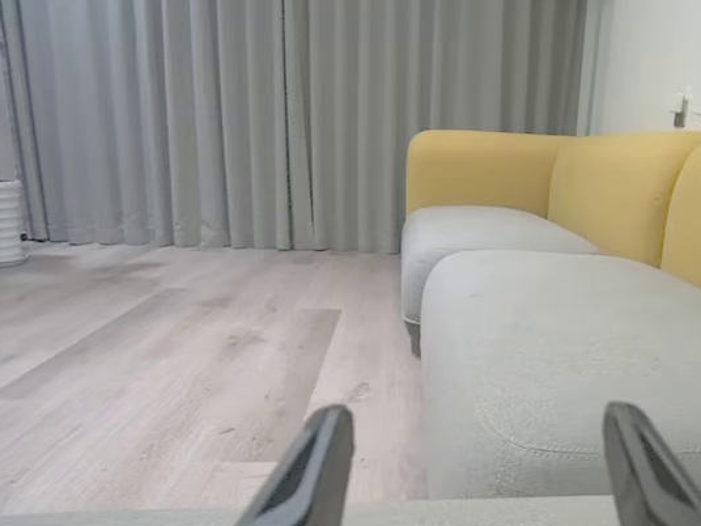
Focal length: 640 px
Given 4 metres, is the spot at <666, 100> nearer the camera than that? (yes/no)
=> Yes.
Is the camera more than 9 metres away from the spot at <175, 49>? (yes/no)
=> No.
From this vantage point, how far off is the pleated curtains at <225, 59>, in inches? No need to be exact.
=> 142 inches.
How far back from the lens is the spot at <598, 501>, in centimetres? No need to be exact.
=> 38 centimetres.
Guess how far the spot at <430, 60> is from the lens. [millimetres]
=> 3545 millimetres.
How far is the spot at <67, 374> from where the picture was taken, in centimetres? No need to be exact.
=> 172 centimetres.
